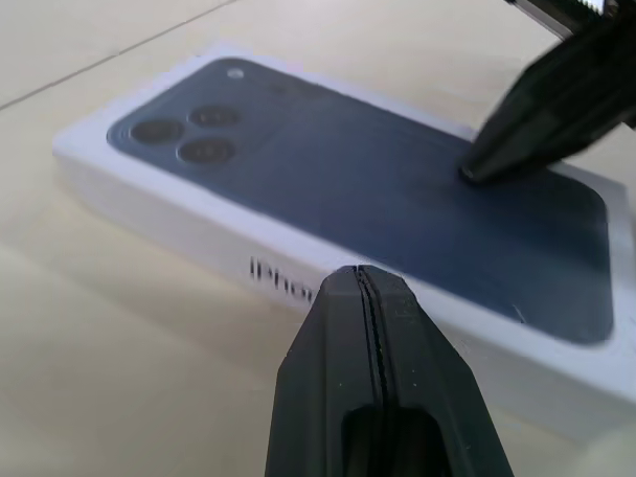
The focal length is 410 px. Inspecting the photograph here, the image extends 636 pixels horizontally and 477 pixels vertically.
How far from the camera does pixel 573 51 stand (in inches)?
4.81

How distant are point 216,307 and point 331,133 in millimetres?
72

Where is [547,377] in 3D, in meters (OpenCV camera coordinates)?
(0.054, 0.032, 0.095)

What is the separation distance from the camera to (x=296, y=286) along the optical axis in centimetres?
11.1

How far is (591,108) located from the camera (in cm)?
11.8

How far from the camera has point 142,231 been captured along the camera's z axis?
133mm

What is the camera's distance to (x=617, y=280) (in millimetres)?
116

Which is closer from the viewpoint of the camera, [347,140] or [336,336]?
[336,336]

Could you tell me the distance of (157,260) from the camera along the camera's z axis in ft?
0.430

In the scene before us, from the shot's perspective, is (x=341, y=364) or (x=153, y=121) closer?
(x=341, y=364)

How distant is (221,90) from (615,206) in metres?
0.149

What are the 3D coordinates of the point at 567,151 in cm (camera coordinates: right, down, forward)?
(7.3, -2.6, 12.0)

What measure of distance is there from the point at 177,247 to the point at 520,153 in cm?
10.9

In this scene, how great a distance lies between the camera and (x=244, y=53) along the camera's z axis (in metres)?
0.179

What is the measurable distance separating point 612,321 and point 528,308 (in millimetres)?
28

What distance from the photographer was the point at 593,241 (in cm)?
12.8

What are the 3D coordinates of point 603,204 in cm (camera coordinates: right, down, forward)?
(9.9, -1.2, 14.2)

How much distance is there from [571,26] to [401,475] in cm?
15.8

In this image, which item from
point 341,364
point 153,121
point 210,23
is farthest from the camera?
point 210,23

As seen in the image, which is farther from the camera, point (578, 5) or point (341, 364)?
point (578, 5)

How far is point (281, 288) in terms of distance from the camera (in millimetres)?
114

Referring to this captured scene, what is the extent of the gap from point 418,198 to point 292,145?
4.5 cm

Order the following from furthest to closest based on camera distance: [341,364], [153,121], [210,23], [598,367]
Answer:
[210,23]
[153,121]
[598,367]
[341,364]
